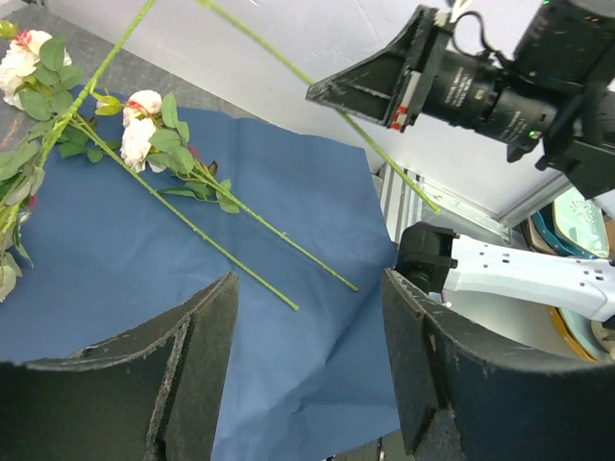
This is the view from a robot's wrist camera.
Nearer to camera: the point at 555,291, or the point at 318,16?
The point at 555,291.
